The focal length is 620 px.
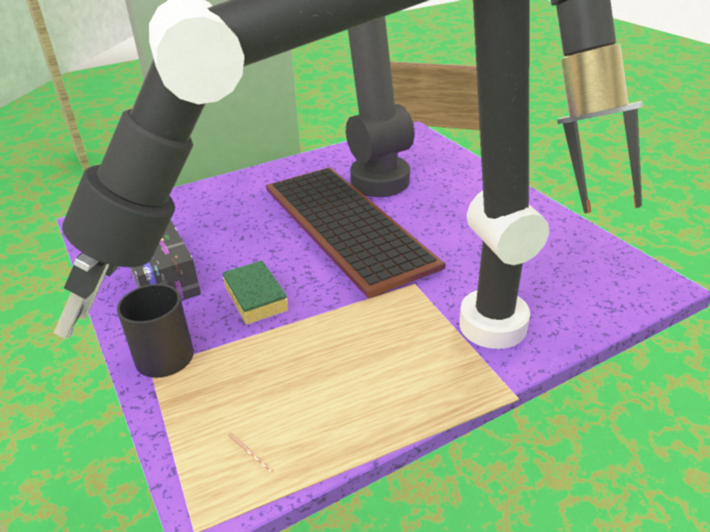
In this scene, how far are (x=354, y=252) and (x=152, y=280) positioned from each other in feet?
0.936

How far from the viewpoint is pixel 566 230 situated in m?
0.971

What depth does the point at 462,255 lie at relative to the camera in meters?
0.925

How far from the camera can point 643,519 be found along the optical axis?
1.582 meters

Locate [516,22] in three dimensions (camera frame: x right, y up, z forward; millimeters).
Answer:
(140, 212, 538)

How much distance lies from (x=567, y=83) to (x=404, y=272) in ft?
1.088

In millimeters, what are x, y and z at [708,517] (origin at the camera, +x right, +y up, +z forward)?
(906, -644, 1581)

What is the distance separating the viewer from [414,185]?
110.4 cm

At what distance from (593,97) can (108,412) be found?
5.746ft

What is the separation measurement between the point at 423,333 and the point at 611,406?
1.343 m

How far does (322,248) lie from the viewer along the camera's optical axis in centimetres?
93.8

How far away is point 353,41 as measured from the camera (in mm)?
973

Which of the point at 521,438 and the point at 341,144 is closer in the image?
the point at 341,144

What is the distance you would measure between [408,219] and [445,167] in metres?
0.200

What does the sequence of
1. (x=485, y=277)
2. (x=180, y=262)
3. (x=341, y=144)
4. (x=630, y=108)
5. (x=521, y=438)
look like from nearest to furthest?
(x=630, y=108), (x=485, y=277), (x=180, y=262), (x=341, y=144), (x=521, y=438)

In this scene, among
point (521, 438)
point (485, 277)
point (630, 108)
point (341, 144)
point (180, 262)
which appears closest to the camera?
point (630, 108)

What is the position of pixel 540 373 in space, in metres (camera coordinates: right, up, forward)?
(0.219, -0.127, 0.727)

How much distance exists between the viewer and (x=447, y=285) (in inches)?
34.14

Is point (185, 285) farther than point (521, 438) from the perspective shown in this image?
No

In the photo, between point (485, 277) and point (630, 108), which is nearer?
point (630, 108)

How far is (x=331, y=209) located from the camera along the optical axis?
1.008 metres

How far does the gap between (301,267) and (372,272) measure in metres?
0.115

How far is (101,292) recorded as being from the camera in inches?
34.61
